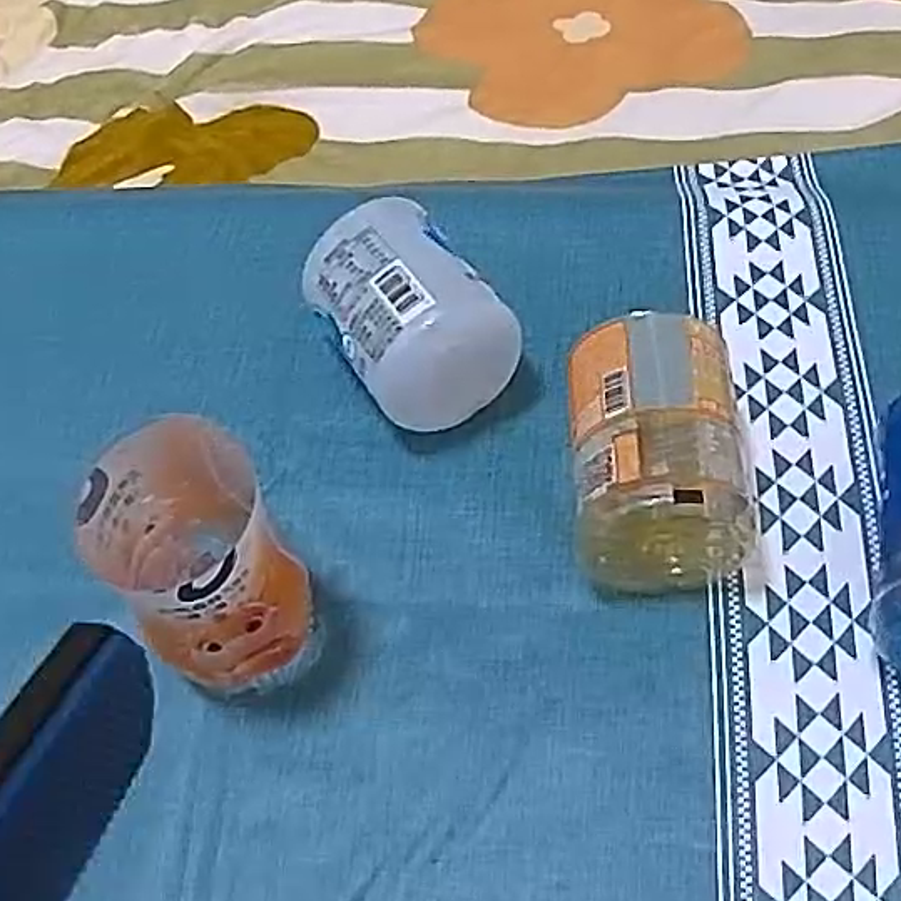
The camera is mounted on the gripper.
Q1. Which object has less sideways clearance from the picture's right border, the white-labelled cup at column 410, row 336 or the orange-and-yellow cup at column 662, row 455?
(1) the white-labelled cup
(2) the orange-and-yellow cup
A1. (2)

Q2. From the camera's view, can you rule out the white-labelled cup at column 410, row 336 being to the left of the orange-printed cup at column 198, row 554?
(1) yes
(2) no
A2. (1)

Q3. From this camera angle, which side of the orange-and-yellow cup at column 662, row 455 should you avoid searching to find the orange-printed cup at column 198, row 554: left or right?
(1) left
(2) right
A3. (2)

